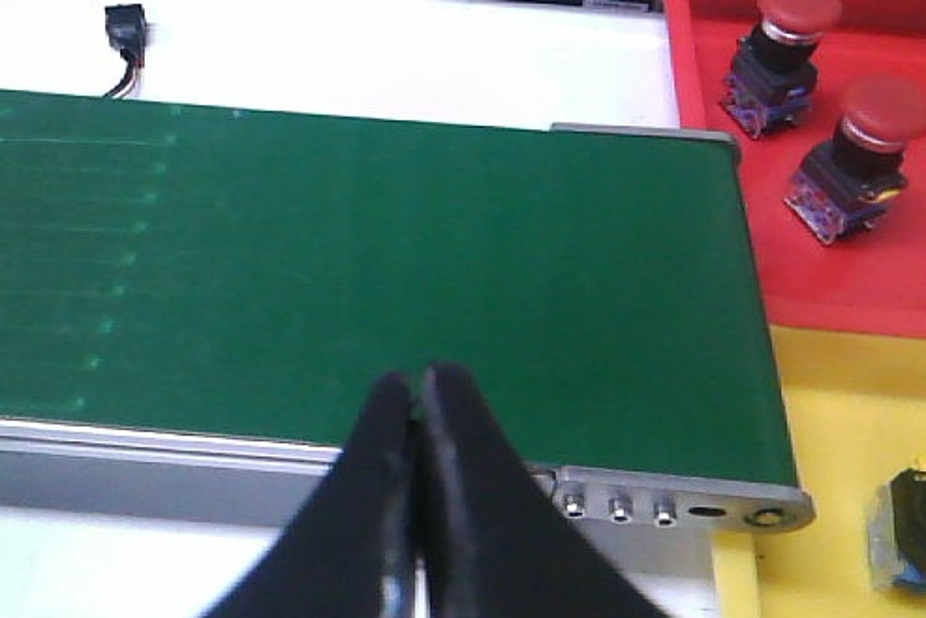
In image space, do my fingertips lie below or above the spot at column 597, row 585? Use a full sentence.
The fingertips appear above the spot at column 597, row 585 in the camera image.
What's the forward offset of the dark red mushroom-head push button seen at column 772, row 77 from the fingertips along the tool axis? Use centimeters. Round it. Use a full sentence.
In the pointing direction, the distance still to close between the jaws and the dark red mushroom-head push button seen at column 772, row 77 is 35 cm.
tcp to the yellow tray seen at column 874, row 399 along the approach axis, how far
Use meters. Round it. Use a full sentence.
The yellow tray seen at column 874, row 399 lies ahead of the gripper tips, along the gripper axis, by 0.23 m.
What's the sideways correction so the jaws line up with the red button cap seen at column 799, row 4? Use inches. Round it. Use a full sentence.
The off-center distance of the red button cap seen at column 799, row 4 from the gripper centerline is 7 in right.
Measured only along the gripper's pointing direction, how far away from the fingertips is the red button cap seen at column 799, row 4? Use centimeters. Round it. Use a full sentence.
Depth-wise, along the approach, the red button cap seen at column 799, row 4 lies in front of the fingers by 34 cm.
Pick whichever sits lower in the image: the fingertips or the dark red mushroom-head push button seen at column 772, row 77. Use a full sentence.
The fingertips are lower in the image.
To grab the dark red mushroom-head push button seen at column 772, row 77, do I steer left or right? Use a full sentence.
Measured against the claw, the dark red mushroom-head push button seen at column 772, row 77 lies right.
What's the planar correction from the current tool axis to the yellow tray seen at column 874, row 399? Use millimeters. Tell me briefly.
It's 184 mm right and 144 mm down.
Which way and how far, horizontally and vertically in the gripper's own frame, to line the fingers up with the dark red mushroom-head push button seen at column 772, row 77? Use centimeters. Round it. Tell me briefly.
Move 17 cm right and 4 cm down.
